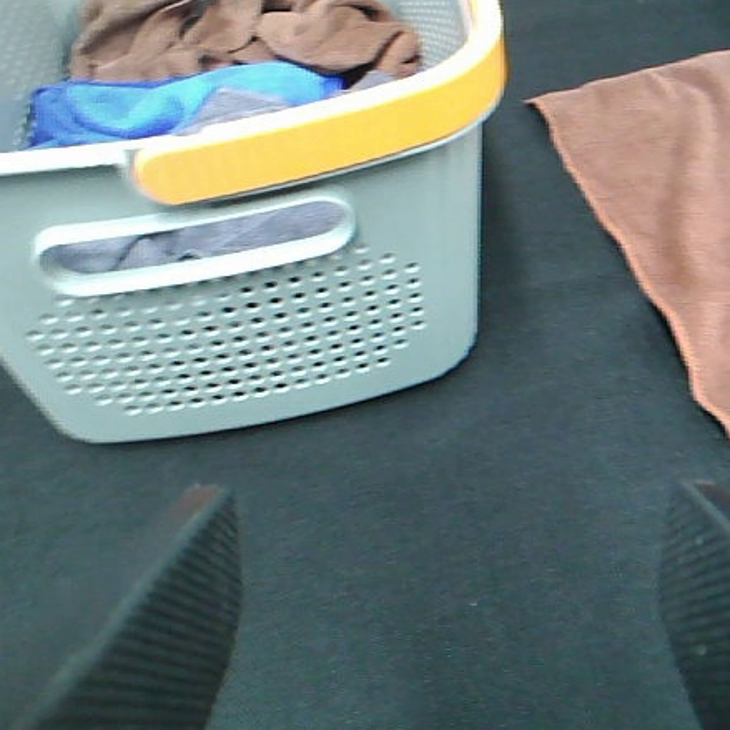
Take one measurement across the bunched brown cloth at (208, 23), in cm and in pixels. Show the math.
True size ≈ 21.5 cm
Opposite edges: (82, 23), (401, 23)
Apparent size = 401 - 82 = 319 px
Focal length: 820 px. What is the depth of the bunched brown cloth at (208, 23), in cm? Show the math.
Depth = focal length · true size / apparent size = 820 · 21.5 / 319 = 55.3 cm
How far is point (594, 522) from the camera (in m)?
0.388
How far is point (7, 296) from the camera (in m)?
0.325
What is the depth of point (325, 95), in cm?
53.1
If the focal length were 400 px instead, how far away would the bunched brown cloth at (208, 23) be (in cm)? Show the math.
Depth = focal length · true size / apparent size = 400 · 21.5 / 319 = 27.0 cm
